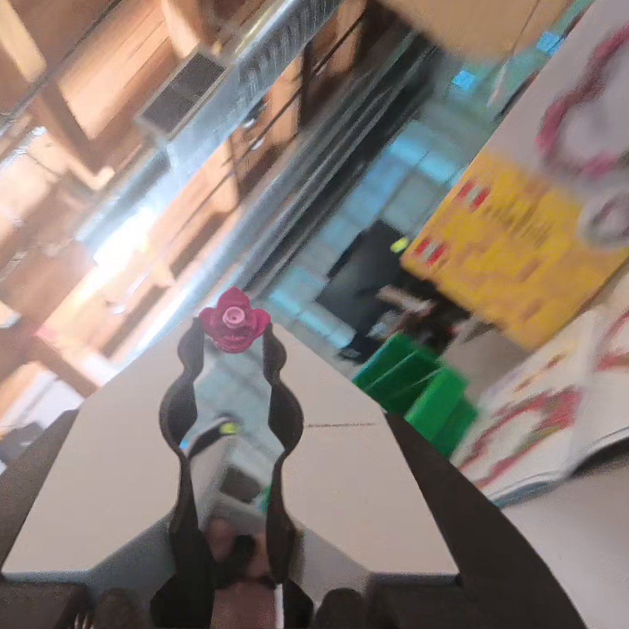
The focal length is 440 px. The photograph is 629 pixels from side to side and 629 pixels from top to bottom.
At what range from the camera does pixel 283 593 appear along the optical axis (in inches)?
10.82

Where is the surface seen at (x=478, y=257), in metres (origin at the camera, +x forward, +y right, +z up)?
(0.412, 0.130, 0.044)

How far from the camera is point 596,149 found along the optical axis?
403 mm

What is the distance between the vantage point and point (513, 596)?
0.063 meters

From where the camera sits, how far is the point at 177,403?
0.311ft

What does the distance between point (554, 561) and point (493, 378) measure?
0.266 m

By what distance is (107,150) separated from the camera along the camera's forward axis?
3.433 metres

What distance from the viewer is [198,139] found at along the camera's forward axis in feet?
9.879

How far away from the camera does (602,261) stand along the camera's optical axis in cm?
39.9

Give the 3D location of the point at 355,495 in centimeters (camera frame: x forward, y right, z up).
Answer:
(7.5, 0.6, -3.2)

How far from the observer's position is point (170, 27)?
3355mm

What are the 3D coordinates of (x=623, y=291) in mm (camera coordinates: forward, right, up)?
(330, 192, 11)

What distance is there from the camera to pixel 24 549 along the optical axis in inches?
2.20
